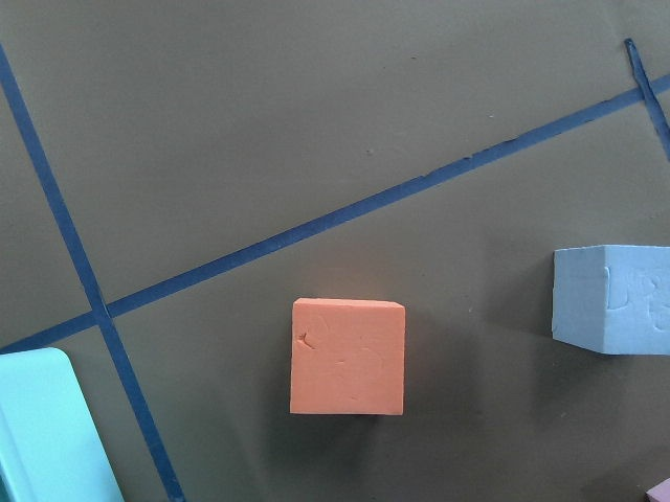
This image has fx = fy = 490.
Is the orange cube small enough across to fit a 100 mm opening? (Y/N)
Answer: Y
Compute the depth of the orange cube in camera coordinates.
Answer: 269 mm
